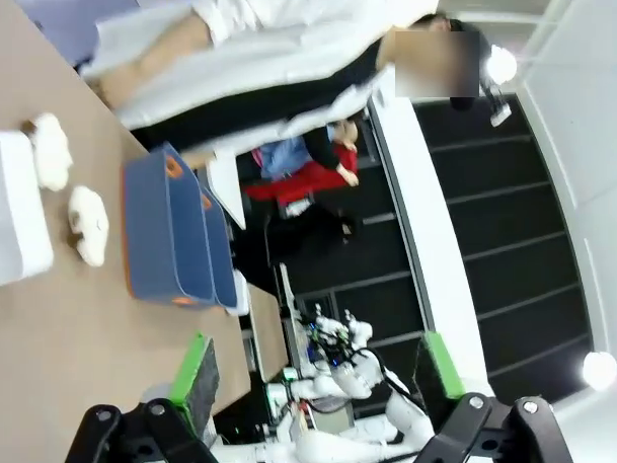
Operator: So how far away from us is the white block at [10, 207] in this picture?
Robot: Around 0.24 m.
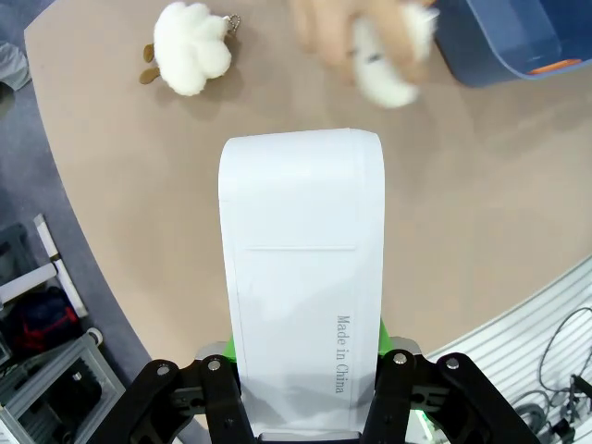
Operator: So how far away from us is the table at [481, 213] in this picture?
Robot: Around 0.32 m.
